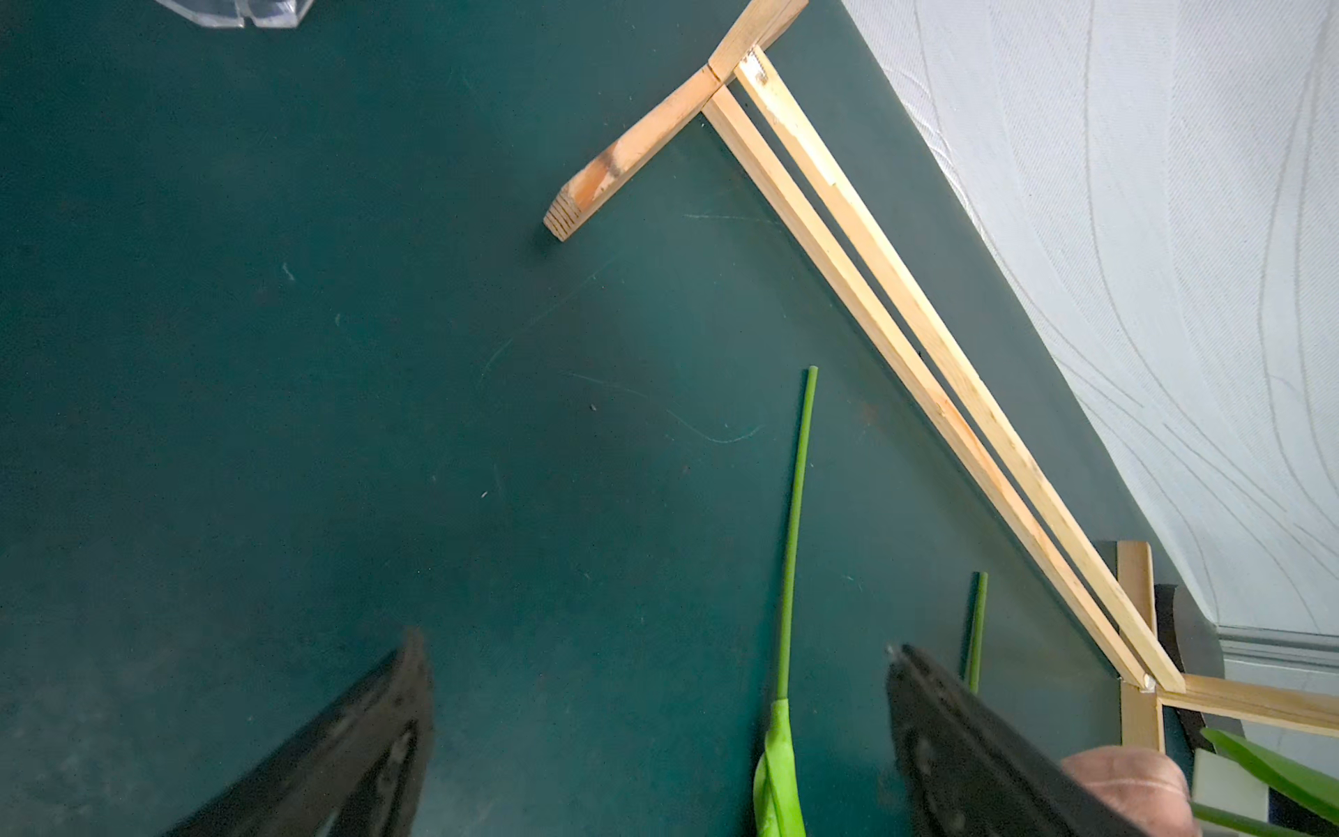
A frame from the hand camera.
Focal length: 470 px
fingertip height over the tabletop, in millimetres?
The drop is 83 mm.
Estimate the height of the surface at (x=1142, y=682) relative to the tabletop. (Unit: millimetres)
Its height is 18 mm.
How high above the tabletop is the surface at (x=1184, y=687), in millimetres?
Its height is 42 mm.
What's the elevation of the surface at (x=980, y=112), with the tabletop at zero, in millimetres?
It's 38 mm up.
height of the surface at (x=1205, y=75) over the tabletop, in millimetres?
Its height is 157 mm.
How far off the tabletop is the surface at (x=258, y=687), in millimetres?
Its height is 0 mm.
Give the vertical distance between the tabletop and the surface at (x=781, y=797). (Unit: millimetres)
Its height is 15 mm.
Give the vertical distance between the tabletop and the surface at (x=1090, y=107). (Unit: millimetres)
Its height is 99 mm.
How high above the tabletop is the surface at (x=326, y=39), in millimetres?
Its height is 0 mm.
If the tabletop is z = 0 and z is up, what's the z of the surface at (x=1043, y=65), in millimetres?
It's 86 mm up.
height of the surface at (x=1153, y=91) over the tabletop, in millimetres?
Its height is 132 mm.
